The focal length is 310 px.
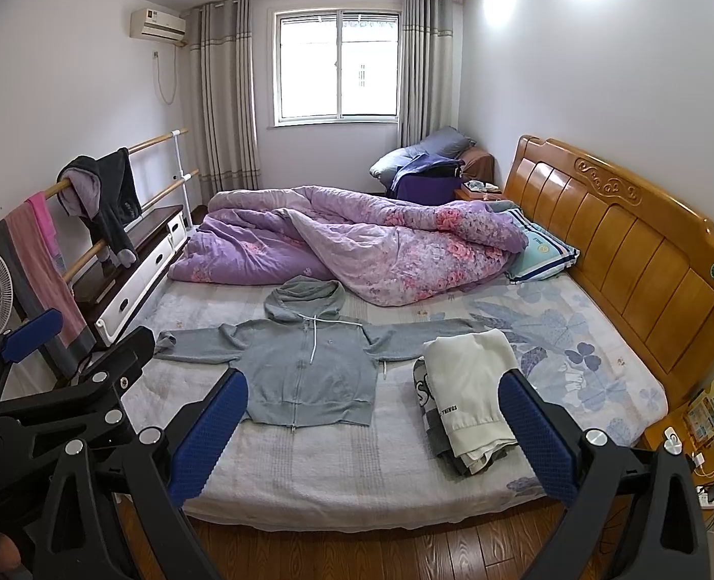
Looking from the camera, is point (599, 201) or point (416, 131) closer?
point (599, 201)

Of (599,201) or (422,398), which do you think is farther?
(599,201)

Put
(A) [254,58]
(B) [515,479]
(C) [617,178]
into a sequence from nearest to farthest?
(B) [515,479], (C) [617,178], (A) [254,58]

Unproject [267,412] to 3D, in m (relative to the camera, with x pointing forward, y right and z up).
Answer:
(0.769, -0.243, -0.328)

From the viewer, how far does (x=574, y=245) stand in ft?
4.076

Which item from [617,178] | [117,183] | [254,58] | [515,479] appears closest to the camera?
[515,479]

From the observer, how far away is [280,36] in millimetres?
2530

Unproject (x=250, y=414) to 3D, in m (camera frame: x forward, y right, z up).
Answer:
(0.755, -0.287, -0.332)

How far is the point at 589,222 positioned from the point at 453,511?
4.329ft

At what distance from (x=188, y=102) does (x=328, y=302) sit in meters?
3.169

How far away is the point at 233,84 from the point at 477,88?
2.536 meters

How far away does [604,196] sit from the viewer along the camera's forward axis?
1.032m

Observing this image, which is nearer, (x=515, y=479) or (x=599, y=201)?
(x=515, y=479)

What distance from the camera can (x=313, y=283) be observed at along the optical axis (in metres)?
1.221

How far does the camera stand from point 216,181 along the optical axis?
3.228 metres

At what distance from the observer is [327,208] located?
1.663 meters

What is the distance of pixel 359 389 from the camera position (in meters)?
0.841

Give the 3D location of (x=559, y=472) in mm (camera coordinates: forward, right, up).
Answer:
(78, 70, -65)

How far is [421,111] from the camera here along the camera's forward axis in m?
2.936

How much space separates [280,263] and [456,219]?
75.2cm

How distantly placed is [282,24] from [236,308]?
10.793ft

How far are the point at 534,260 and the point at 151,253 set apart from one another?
246.2 centimetres

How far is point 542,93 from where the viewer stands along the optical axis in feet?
4.793
